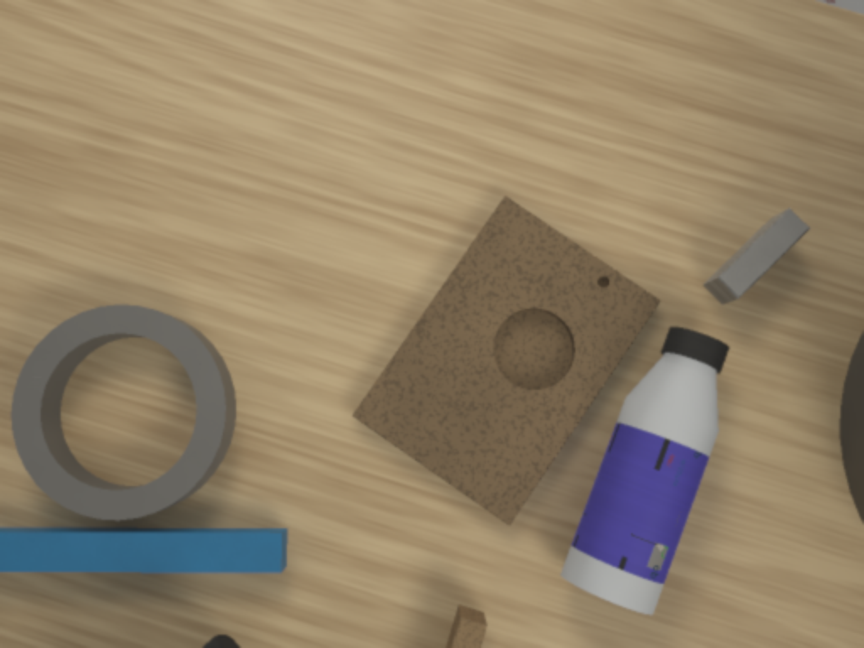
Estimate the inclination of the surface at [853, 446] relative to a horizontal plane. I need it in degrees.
85
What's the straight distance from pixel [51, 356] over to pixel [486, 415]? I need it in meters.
0.216
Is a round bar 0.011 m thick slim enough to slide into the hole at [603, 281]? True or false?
false
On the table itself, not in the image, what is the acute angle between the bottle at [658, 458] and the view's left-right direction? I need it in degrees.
69
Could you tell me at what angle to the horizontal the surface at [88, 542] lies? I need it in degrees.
0
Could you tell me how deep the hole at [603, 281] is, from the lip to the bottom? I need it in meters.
0.004
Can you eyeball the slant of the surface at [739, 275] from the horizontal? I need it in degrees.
0
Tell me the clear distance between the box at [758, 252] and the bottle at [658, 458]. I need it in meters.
0.024
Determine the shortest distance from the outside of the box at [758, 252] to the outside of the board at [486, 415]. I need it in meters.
0.026
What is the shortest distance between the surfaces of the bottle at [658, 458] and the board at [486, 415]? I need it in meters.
0.012
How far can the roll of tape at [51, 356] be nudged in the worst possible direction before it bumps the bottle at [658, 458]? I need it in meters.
0.176
